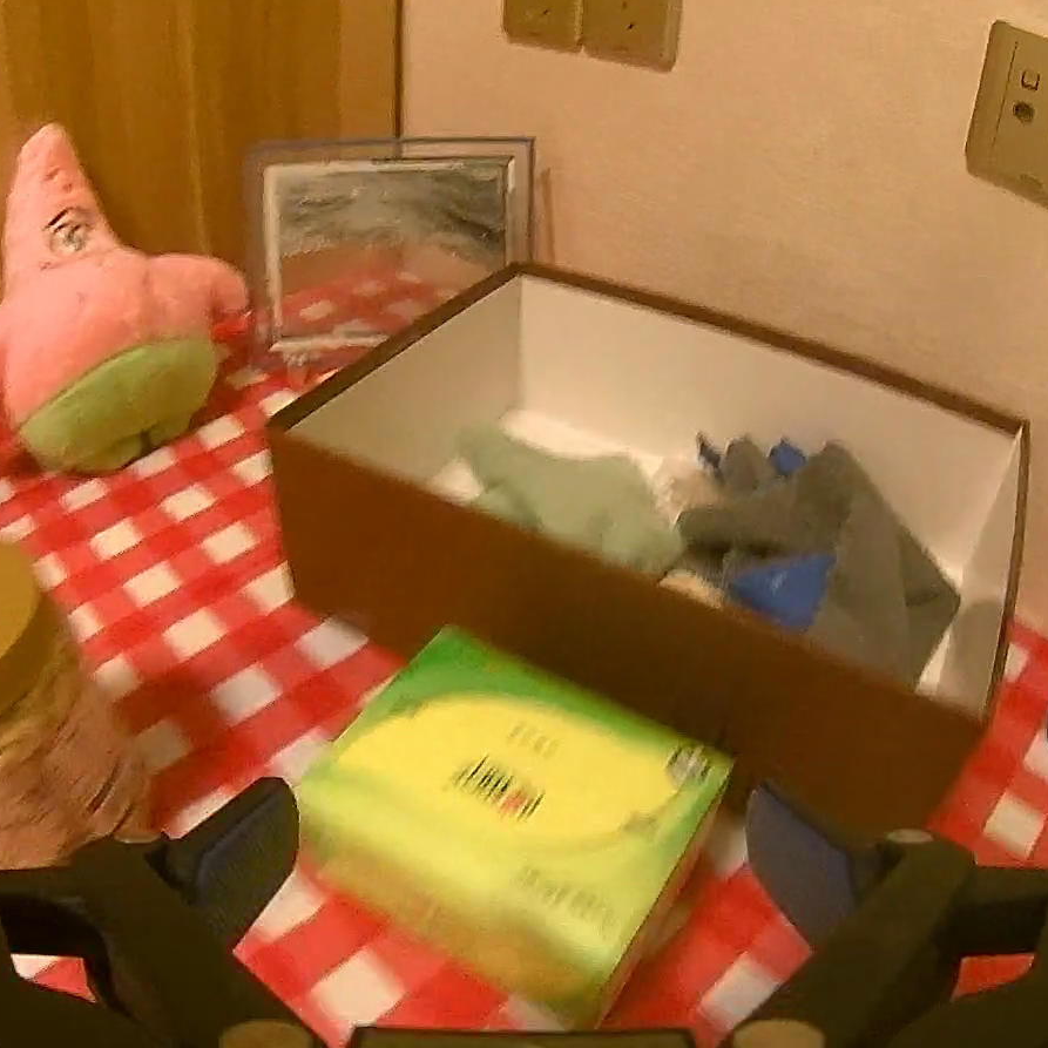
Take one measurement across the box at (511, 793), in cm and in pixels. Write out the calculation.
Physical size ≈ 11.1 cm
Edges: (430, 940), (572, 686)
Apparent size = √((572 − 430)² + (940 − 686)²) = 291 px
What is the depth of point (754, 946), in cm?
33.9
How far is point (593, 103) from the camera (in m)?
0.576
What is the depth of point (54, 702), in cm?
29.5
